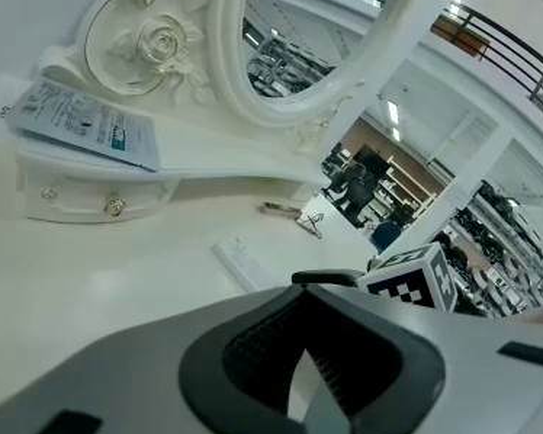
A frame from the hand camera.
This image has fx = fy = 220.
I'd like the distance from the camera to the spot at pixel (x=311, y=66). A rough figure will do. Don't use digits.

three hundred twenty-nine centimetres

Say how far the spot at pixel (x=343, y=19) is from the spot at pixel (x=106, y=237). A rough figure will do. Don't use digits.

four hundred six centimetres

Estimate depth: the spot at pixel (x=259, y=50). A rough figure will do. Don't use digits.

three hundred sixty-one centimetres

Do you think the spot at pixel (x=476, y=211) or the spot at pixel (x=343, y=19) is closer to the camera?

the spot at pixel (x=476, y=211)

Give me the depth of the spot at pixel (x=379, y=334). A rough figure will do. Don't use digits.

six centimetres

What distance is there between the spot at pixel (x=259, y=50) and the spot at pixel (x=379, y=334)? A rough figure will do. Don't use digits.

four hundred eighty-eight centimetres

